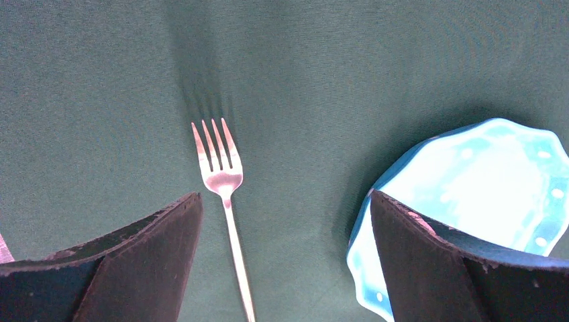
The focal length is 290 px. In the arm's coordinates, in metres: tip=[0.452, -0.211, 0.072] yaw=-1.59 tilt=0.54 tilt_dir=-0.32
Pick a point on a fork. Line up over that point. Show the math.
Fork: pixel (222, 178)
Going straight down, the gripper lands at: (272, 161)
Error right in the image ≈ -0.034 m
Error up in the image ≈ -0.010 m
Image right, in the arm's axes = (cos(yaw), sin(yaw)) = (cos(-1.59), sin(-1.59)) = (-0.019, -1.000)
Image up, in the arm's axes = (-sin(yaw), cos(yaw)) = (1.000, -0.019)
Move = error right * image right + error up * image up = -0.034 * (-0.019, -1.000) + (-0.010) * (1.000, -0.019) = (-0.009, 0.034) m
Goal = tip + move = (0.452, -0.211) + (-0.009, 0.034) = (0.443, -0.177) m
Length of the move = sqrt((-0.009)^2 + 0.034^2) = 0.035 m
Lined up before the move (within 0.02 m)? 0.035 >= 0.02, so no
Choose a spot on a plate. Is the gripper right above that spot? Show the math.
Plate: pixel (480, 177)
Going straight down, the gripper lands at: (272, 161)
Error right in the image ≈ 0.166 m
Error up in the image ≈ -0.025 m
Image right, in the arm's axes = (cos(yaw), sin(yaw)) = (cos(-1.59), sin(-1.59)) = (-0.019, -1.000)
Image up, in the arm's axes = (-sin(yaw), cos(yaw)) = (1.000, -0.019)
Move = error right * image right + error up * image up = 0.166 * (-0.019, -1.000) + (-0.025) * (1.000, -0.019) = (-0.028, -0.166) m
Goal = tip + move = (0.452, -0.211) + (-0.028, -0.166) = (0.424, -0.377) m
Length of the move = sqrt((-0.028)^2 + (-0.166)^2) = 0.168 m
Lined up (within 0.02 m)? 0.168 >= 0.02, so no
